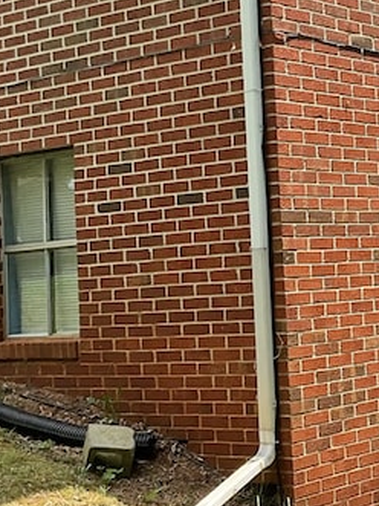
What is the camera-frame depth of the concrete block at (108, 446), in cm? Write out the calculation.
Edge pixels: (82, 449), (136, 449)
Real size across the line of sight ≈ 28.7 cm
Apparent size = 136 - 82 = 54 px
Focal length ≈ 1240 px
Depth = focal length · real size / apparent size = 1240 · 28.7 / 54 = 659.0 cm
